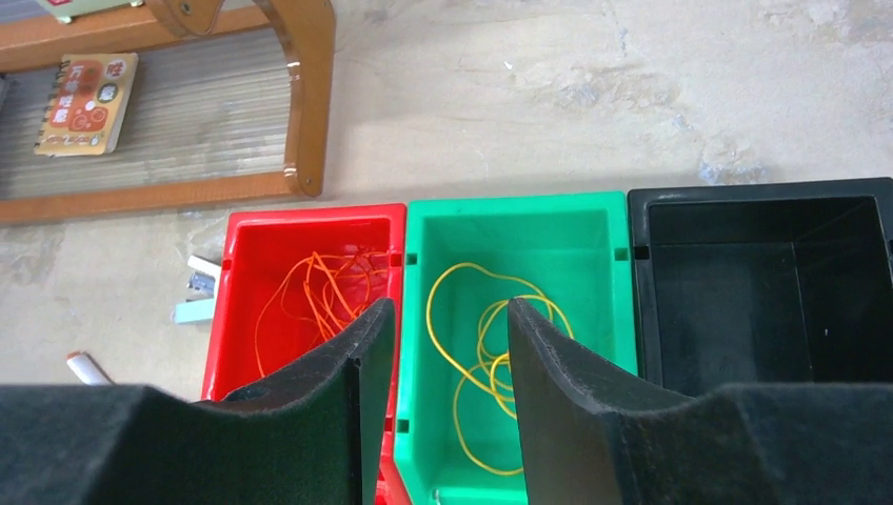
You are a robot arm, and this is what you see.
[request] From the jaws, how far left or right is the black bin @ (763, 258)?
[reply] Something like 19.8 cm to the right.
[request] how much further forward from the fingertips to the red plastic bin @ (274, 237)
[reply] Approximately 11.4 cm.
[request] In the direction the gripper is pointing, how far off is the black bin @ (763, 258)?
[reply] Around 9.9 cm forward.
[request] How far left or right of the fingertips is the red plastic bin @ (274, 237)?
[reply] It's 11.5 cm to the left.
